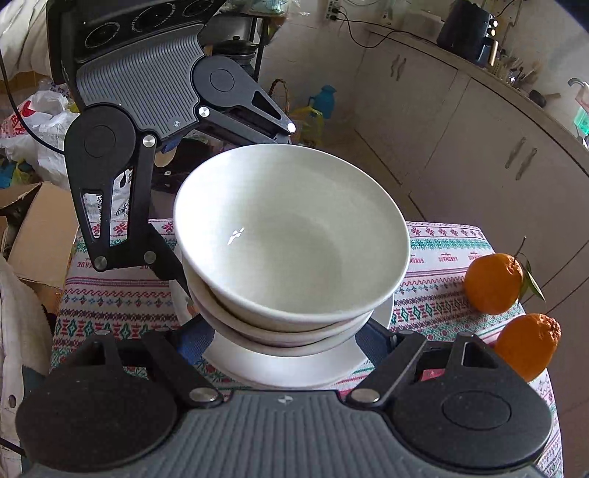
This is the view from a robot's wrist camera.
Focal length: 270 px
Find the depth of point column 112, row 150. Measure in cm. 11.6 centimeters
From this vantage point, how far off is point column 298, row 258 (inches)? 5.8 inches
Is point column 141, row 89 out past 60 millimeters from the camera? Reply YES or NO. YES
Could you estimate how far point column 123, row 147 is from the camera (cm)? 11.9 centimeters
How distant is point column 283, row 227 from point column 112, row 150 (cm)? 10.5 centimeters
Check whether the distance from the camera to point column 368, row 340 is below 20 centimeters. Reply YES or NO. YES
